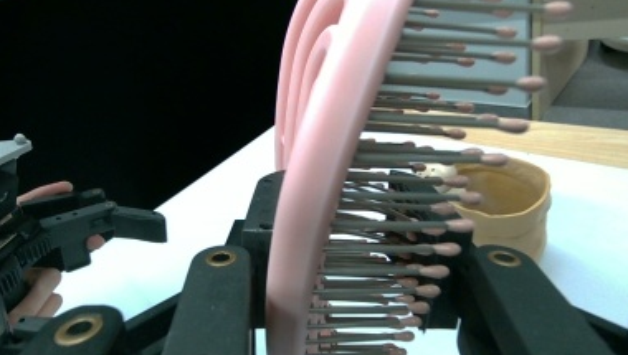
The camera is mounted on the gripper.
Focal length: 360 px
### In this picture, how far from the camera is the spot at (402, 194), in m?
0.076 meters.

### What is the distance between the camera and the spot at (90, 66), in m?
1.031 meters.

### Determine whether the spot at (0, 184) is located at a distance greater than 0.3 meters from the camera. Yes or no?
No.

### Pick the farther one: the spot at (440, 344) or the spot at (189, 23).
The spot at (189, 23).

### which one is more distant the spot at (625, 5) or the spot at (523, 22)
The spot at (523, 22).

### What's the straight distance from the spot at (189, 23) over to the spot at (402, 194), in m?
1.378 meters.

### Find the real distance, not the image one, between the spot at (0, 184) and the spot at (90, 66). (in m)
0.997 meters.

